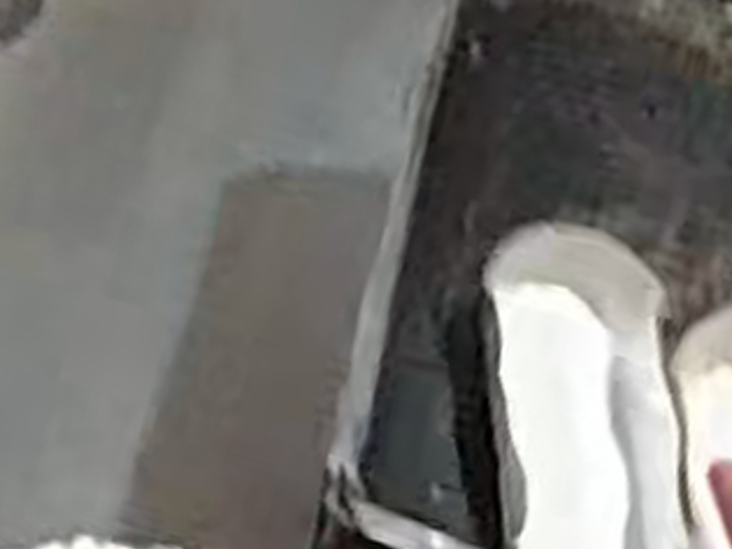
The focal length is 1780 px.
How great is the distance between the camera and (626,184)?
74.6 centimetres

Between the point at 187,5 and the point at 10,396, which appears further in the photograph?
the point at 187,5

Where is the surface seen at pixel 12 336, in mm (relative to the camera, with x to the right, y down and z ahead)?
(-165, 29, 824)

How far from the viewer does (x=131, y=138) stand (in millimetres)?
900

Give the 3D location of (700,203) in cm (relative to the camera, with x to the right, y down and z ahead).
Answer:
(13.6, -3.0, 75.2)

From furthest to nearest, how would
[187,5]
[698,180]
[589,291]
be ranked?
1. [187,5]
2. [698,180]
3. [589,291]

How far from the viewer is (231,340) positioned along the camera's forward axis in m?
0.808

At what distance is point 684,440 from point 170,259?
0.985 feet

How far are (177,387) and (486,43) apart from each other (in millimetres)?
204

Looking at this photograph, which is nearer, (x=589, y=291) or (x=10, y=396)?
(x=589, y=291)

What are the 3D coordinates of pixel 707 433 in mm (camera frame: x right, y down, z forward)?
(115, 54, 631)

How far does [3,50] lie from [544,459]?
438 millimetres

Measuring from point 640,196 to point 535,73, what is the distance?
0.068 metres

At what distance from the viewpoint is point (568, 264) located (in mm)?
659

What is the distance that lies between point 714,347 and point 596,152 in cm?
13.3

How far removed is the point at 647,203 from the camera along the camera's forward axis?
0.744 metres

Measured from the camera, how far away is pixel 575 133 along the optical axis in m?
0.754

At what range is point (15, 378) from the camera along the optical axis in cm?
80.9

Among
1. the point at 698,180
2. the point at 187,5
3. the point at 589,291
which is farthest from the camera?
the point at 187,5

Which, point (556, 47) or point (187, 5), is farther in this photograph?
point (187, 5)

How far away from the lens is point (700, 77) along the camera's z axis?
2.582 ft

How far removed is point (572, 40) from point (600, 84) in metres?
0.024

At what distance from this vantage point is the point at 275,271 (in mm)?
828
